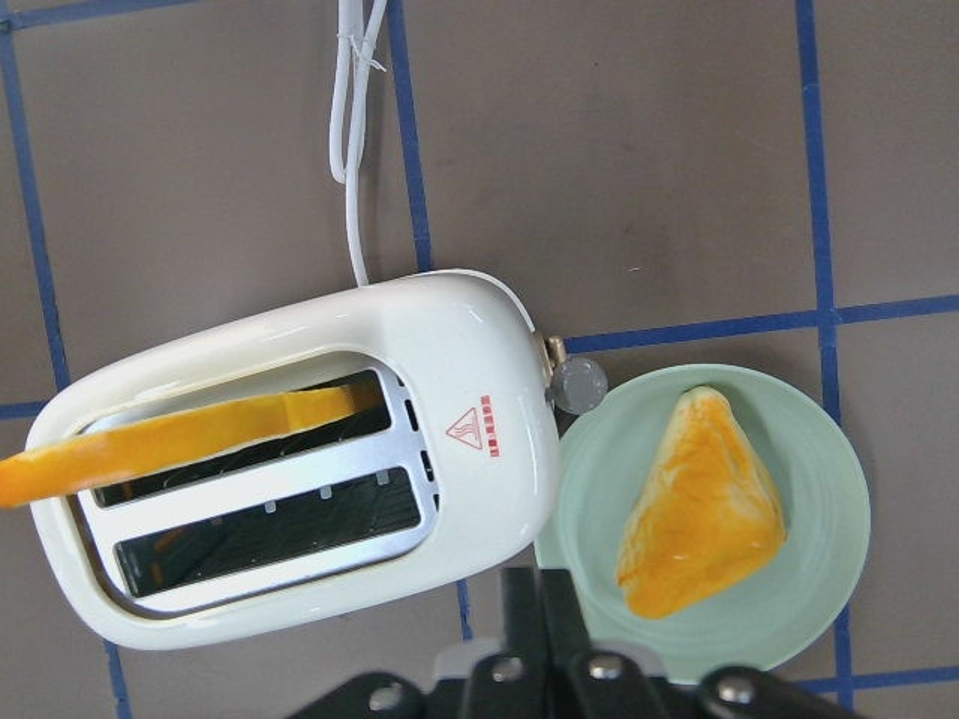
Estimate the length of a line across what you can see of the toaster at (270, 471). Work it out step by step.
Physical span ≈ 22.4 cm
Opposite edges: (39, 534), (548, 396)
Apparent span = √((548 - 39)² + (534 - 396)²) = 527 px
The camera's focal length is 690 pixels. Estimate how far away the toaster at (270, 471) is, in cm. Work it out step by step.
Distance from the camera = focal length × physical span / apparent span = 690 × 22.4 / 527 = 29.3 cm
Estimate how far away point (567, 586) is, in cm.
14.8
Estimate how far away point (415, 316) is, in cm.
27.1
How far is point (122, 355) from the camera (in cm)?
44.6
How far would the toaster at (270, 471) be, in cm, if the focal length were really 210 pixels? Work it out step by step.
Distance from the camera = focal length × physical span / apparent span = 210 × 22.4 / 527 = 8.9 cm
